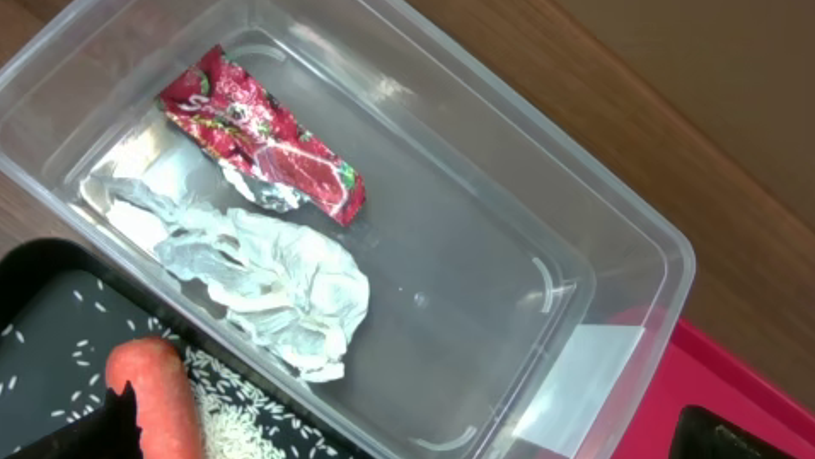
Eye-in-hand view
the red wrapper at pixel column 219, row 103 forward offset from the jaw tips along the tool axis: 27.6 centimetres
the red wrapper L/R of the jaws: left
